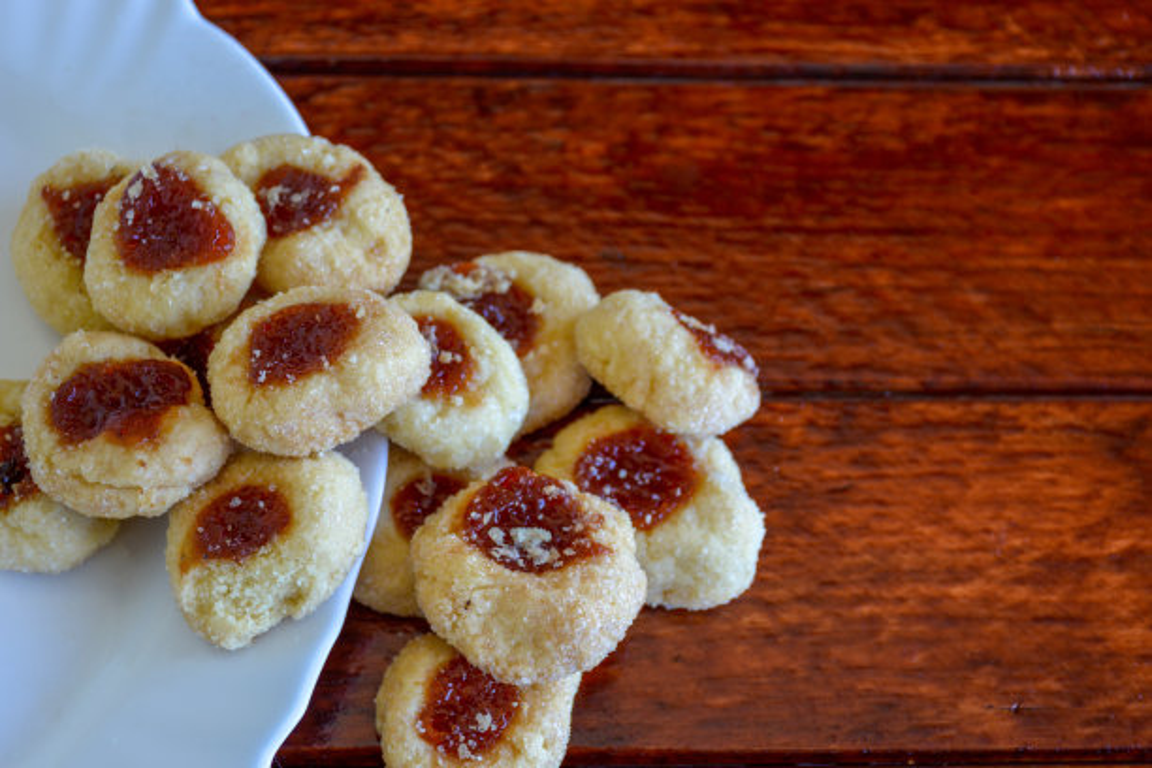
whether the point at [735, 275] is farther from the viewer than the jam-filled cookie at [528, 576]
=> Yep.
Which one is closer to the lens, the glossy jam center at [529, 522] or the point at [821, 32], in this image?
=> The glossy jam center at [529, 522].
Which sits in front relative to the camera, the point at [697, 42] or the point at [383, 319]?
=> The point at [383, 319].
